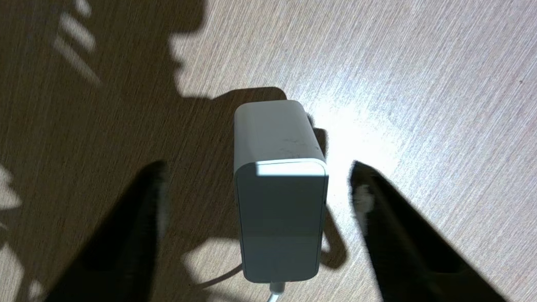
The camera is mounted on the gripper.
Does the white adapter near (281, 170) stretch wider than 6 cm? no
